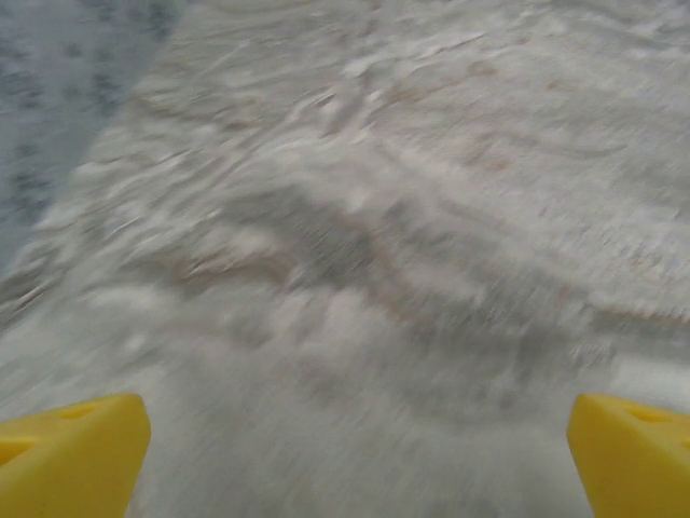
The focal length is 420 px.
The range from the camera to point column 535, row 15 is twenty-five centimetres.
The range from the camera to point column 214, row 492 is fourteen centimetres.
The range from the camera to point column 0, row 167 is twenty-five centimetres.
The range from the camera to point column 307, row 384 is fifteen centimetres.
